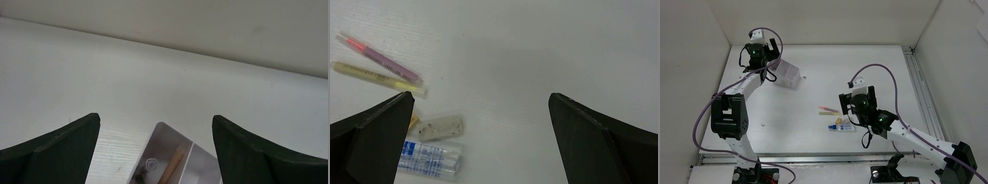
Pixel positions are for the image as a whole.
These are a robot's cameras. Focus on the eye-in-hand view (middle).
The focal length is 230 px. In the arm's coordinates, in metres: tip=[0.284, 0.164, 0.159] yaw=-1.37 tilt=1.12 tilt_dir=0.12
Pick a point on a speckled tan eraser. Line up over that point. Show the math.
Speckled tan eraser: at (440, 128)
Spot straight below the gripper: (461, 112)
Error right in the image ≈ -0.026 m
Error up in the image ≈ -0.019 m
Image right, in the arm's axes = (cos(yaw), sin(yaw)) = (cos(-1.37), sin(-1.37)) = (0.199, -0.980)
Image up, in the arm's axes = (-sin(yaw), cos(yaw)) = (0.980, 0.199)
Move = error right × image right + error up × image up = -0.026 × (0.199, -0.980) + (-0.019) × (0.980, 0.199) = (-0.024, 0.022) m
Target = tip + move = (0.284, 0.164) + (-0.024, 0.022) = (0.260, 0.186) m
Distance to move = √((-0.024)² + 0.022²) = 0.033 m
Lined up before moving (within 0.02 m)? 0.033 ≥ 0.02, so no
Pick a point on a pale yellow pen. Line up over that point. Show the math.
Pale yellow pen: at (376, 79)
Spot straight below the gripper: (461, 112)
Error right in the image ≈ -0.108 m
Error up in the image ≈ 0.038 m
Image right, in the arm's axes = (cos(yaw), sin(yaw)) = (cos(-1.37), sin(-1.37)) = (0.199, -0.980)
Image up, in the arm's axes = (-sin(yaw), cos(yaw)) = (0.980, 0.199)
Move = error right × image right + error up × image up = -0.108 × (0.199, -0.980) + 0.038 × (0.980, 0.199) = (0.016, 0.113) m
Target = tip + move = (0.284, 0.164) + (0.016, 0.113) = (0.300, 0.277) m
Distance to move = √(0.016² + 0.113²) = 0.114 m
Lined up before moving (within 0.02 m)? 0.114 ≥ 0.02, so no
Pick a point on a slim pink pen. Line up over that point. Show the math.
Slim pink pen: at (381, 60)
Spot straight below the gripper: (461, 112)
Error right in the image ≈ -0.102 m
Error up in the image ≈ 0.064 m
Image right, in the arm's axes = (cos(yaw), sin(yaw)) = (cos(-1.37), sin(-1.37)) = (0.199, -0.980)
Image up, in the arm's axes = (-sin(yaw), cos(yaw)) = (0.980, 0.199)
Move = error right × image right + error up × image up = -0.102 × (0.199, -0.980) + 0.064 × (0.980, 0.199) = (0.042, 0.113) m
Target = tip + move = (0.284, 0.164) + (0.042, 0.113) = (0.326, 0.277) m
Distance to move = √(0.042² + 0.113²) = 0.121 m
Lined up before moving (within 0.02 m)? 0.121 ≥ 0.02, so no
